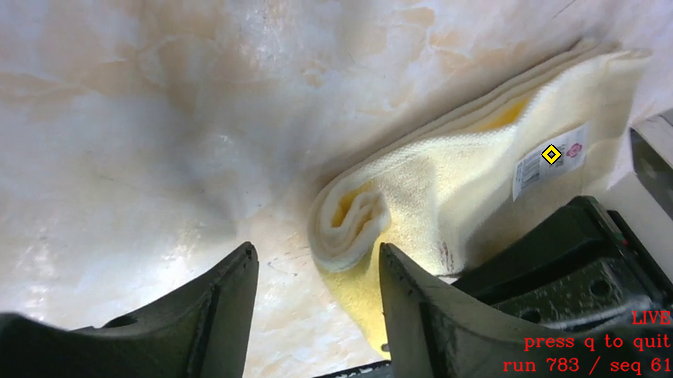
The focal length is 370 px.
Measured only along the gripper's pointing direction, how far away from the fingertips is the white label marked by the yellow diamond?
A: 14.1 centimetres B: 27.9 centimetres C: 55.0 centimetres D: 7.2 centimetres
D: 7.2 centimetres
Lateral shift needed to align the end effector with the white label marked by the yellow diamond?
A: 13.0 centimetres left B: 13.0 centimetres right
B: 13.0 centimetres right
